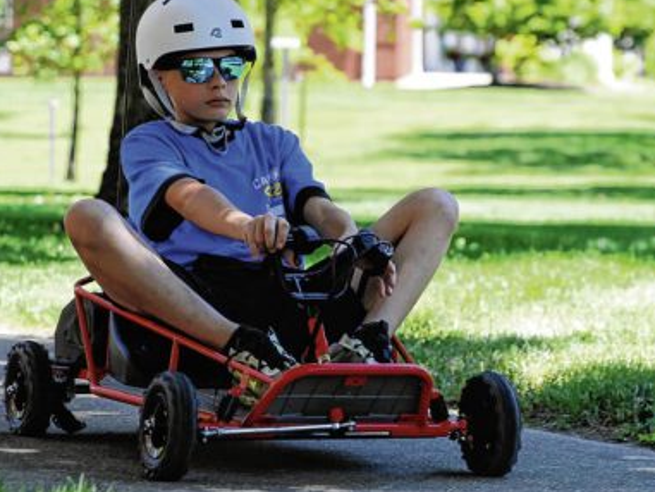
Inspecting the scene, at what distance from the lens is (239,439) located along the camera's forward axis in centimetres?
690

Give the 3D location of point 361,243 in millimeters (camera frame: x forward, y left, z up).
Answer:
(6830, -101, 8)

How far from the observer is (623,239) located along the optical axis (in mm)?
19670

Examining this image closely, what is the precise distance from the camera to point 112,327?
7.41 metres

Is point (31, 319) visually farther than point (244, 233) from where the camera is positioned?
Yes

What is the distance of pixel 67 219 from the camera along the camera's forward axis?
7.10 metres

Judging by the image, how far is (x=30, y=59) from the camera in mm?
29916

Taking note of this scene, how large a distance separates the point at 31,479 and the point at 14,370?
1.24 meters

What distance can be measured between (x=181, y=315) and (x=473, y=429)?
3.09ft

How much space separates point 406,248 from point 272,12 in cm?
1931

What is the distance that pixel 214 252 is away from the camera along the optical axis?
24.2ft

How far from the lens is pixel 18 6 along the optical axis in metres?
30.8

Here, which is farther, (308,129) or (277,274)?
(308,129)

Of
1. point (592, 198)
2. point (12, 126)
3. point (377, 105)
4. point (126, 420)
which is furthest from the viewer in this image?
point (377, 105)

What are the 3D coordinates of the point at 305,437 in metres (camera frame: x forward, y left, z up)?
(6.67, 0.06, -0.55)

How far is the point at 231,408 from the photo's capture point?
267 inches

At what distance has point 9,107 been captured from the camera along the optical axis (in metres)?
48.9

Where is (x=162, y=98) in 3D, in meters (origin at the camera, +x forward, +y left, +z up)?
(7.58, 0.54, 0.48)

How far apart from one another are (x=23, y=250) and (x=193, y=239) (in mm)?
9114

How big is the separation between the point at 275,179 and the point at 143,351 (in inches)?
29.3

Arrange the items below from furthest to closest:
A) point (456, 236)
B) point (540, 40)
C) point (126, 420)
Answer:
1. point (540, 40)
2. point (456, 236)
3. point (126, 420)

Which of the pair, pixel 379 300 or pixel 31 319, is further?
pixel 31 319

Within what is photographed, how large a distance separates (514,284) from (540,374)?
4572 mm
